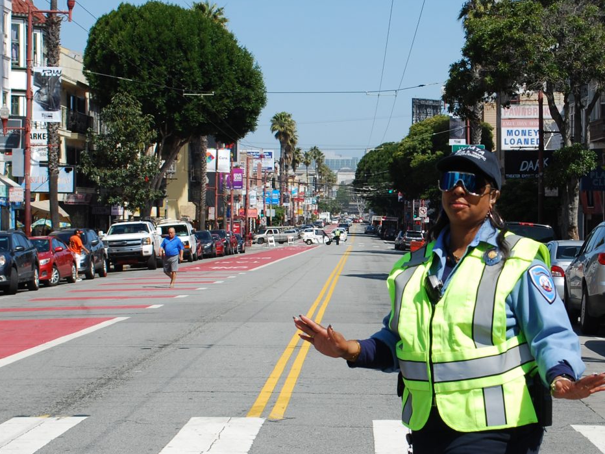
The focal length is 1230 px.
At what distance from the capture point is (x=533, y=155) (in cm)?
5195

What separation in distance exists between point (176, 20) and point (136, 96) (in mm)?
4578

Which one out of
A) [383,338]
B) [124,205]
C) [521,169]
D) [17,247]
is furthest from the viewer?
[124,205]

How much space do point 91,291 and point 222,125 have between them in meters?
38.8

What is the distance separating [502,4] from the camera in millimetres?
35645

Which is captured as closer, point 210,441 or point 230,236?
point 210,441

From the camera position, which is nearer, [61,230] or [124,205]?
[61,230]

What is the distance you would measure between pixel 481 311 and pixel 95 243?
1516 inches

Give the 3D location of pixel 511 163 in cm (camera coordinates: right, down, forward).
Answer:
(890, -271, 5204)

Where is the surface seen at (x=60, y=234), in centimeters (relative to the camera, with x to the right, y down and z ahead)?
(-743, 25, 3918)

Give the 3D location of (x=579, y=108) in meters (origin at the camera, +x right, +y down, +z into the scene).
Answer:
(8.20, -3.51, 36.07)

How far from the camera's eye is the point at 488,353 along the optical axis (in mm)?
4057

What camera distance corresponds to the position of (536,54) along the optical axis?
3393 centimetres

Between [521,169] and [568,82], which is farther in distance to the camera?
[521,169]

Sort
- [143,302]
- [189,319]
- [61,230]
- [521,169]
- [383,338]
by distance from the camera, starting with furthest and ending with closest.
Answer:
[521,169] > [61,230] > [143,302] > [189,319] > [383,338]

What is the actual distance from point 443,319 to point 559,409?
7.49 m

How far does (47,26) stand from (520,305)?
156 ft

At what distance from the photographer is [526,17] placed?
3381cm

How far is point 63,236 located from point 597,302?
22.7m

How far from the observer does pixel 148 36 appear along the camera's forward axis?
65679 millimetres

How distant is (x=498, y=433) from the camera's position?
4.01 m

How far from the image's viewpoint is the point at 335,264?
49.9m

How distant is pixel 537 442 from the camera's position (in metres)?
4.10
